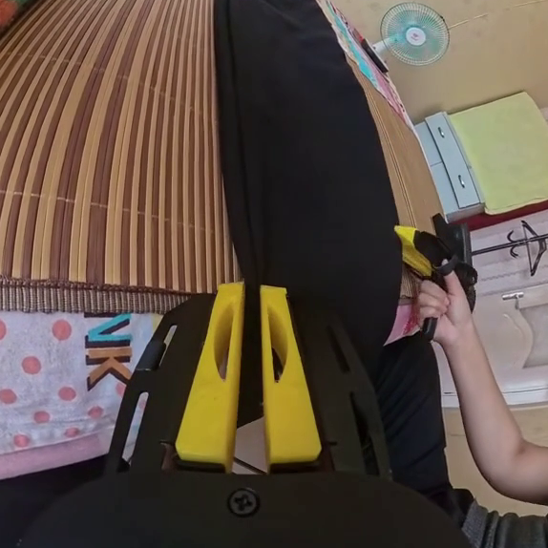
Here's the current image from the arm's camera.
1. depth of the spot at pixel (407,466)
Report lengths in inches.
14.9 inches
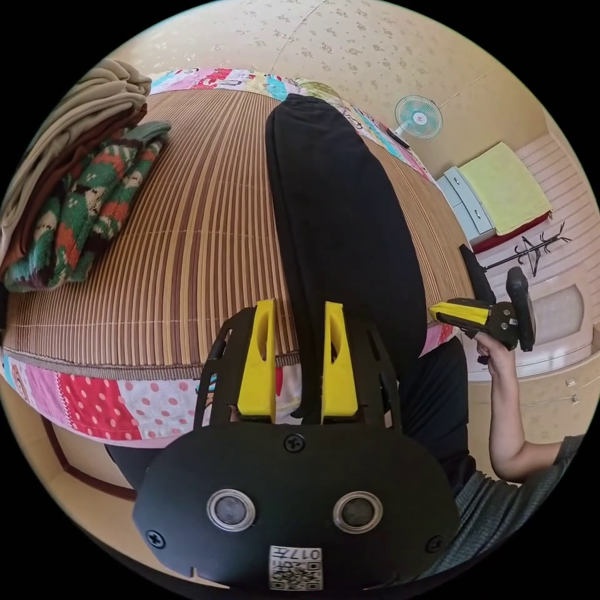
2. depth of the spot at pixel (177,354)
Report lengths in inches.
5.2 inches
